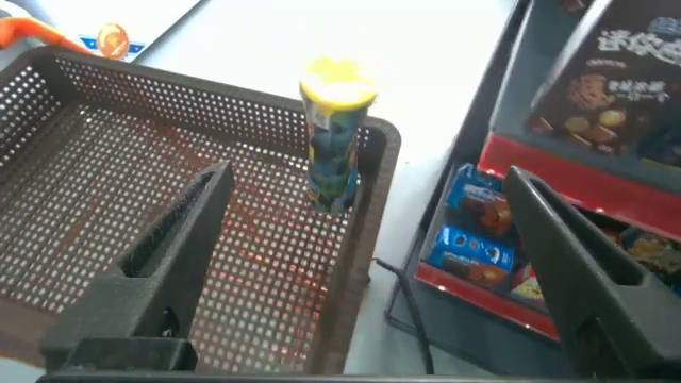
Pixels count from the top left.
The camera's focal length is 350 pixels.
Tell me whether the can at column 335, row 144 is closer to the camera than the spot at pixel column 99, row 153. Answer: Yes
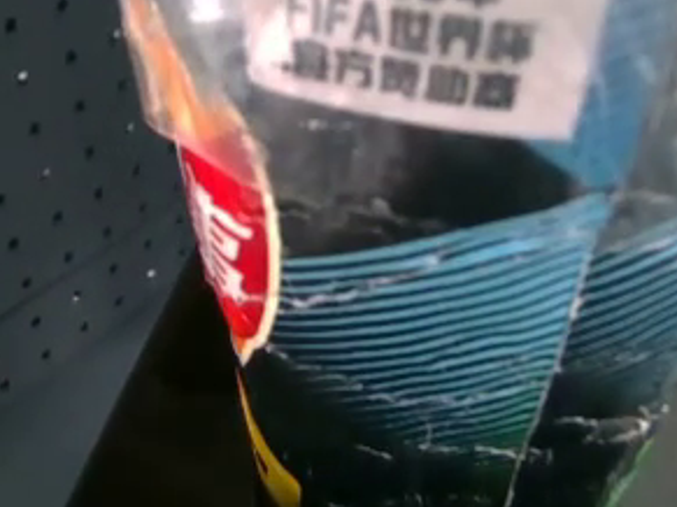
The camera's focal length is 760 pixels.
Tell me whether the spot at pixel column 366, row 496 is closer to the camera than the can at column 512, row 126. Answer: No
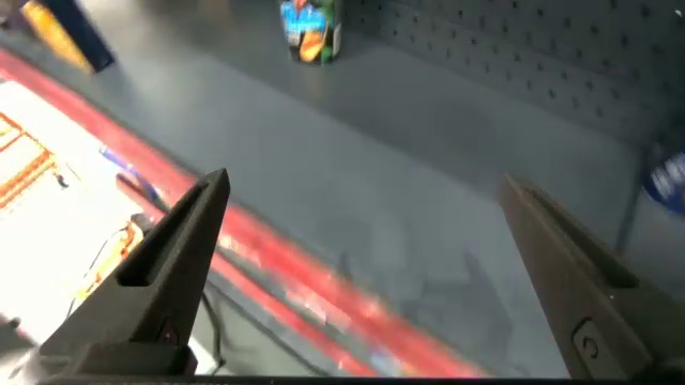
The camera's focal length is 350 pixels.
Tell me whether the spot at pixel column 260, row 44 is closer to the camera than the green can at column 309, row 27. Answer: No
